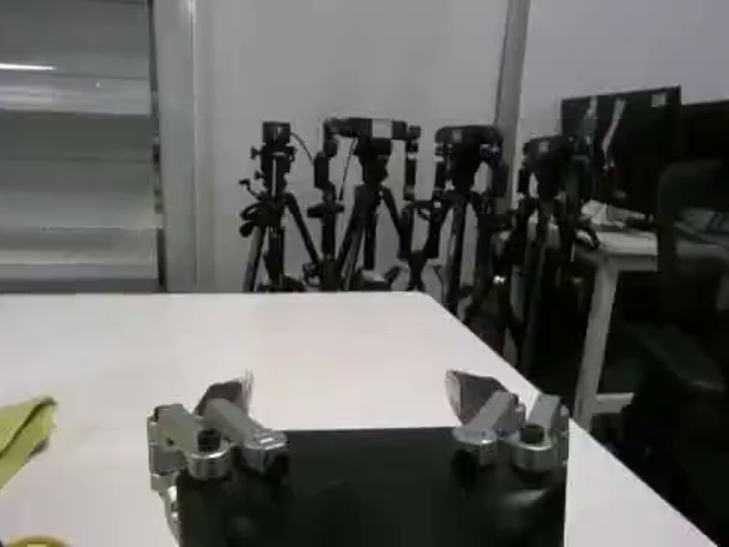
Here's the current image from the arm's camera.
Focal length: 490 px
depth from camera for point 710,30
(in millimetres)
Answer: Somewhere near 1940 mm.
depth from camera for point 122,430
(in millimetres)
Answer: Somewhere near 365 mm.
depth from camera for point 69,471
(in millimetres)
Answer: Somewhere near 315 mm.
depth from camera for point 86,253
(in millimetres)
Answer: Somewhere near 1189 mm.
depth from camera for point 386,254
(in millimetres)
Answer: Somewhere near 1621 mm.
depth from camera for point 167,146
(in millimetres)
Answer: Somewhere near 1044 mm.
